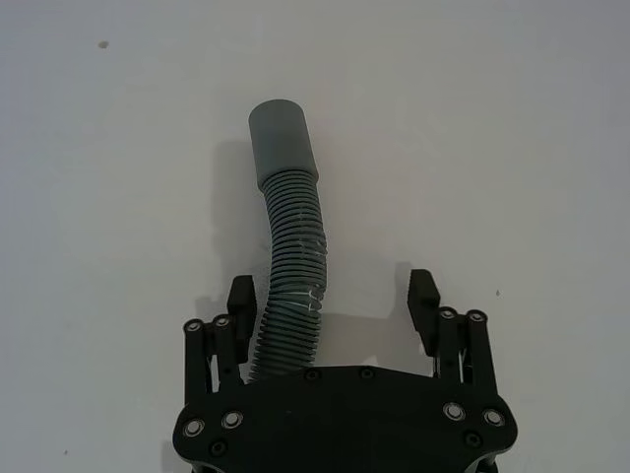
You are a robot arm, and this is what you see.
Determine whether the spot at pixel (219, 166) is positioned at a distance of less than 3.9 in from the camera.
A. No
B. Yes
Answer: A
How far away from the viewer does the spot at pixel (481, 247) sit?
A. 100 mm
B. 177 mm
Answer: B
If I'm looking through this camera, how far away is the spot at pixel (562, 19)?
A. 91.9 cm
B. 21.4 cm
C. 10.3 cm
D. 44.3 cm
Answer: B
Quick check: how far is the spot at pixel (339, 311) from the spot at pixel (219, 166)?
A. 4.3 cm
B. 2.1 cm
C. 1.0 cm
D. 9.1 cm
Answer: D
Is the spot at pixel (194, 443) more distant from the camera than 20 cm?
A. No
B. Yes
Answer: A
